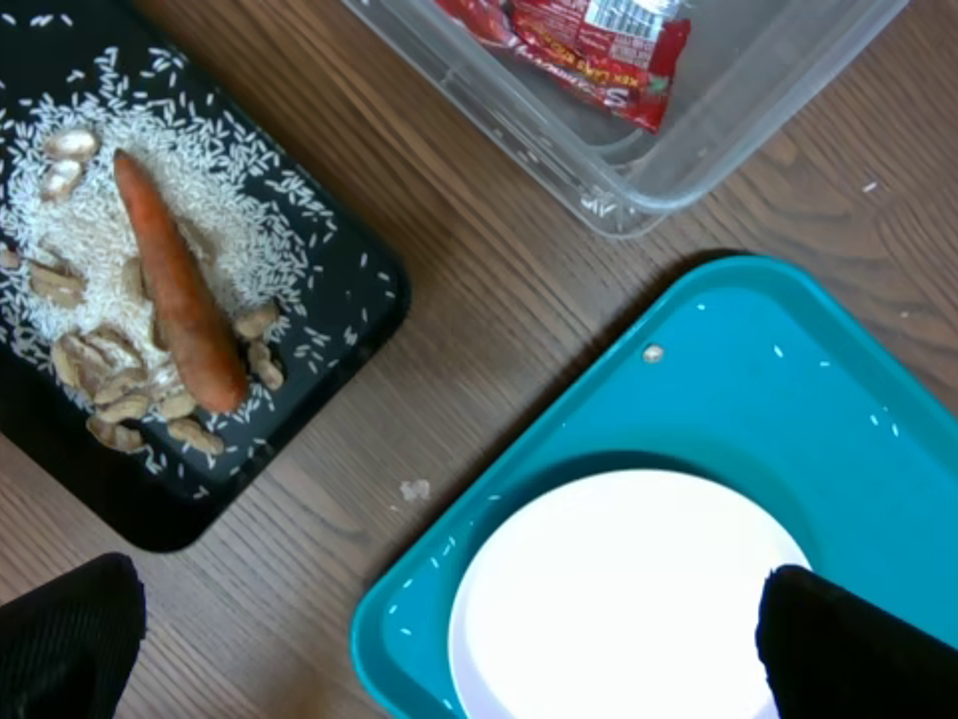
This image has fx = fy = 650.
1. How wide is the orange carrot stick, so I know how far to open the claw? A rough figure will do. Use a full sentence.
For the orange carrot stick, the width is 2 cm.
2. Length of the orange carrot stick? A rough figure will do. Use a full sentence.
Measured along its longest side, the orange carrot stick is about 13 cm.
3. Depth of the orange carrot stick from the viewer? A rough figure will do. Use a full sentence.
In this image, the depth of the orange carrot stick is roughly 30 cm.
